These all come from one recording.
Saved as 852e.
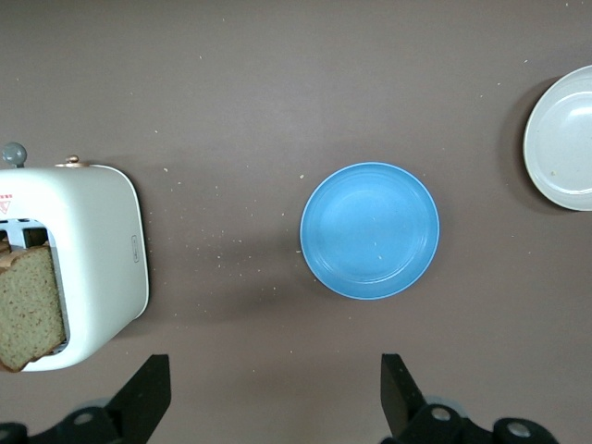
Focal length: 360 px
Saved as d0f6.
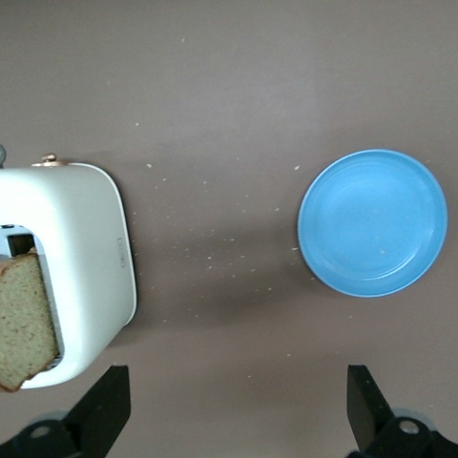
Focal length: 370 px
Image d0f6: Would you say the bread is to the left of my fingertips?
Yes
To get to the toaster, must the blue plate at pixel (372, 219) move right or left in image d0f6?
left
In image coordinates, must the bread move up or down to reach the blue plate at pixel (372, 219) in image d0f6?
up
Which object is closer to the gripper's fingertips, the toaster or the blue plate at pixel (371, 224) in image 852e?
toaster
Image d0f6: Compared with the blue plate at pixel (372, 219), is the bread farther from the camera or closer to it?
closer
